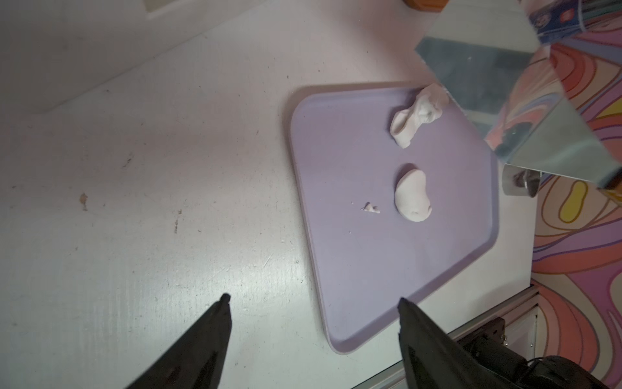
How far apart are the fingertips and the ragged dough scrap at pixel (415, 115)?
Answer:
~253 mm
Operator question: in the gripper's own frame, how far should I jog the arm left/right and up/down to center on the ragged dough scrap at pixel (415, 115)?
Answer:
127 mm to the right and 45 mm up
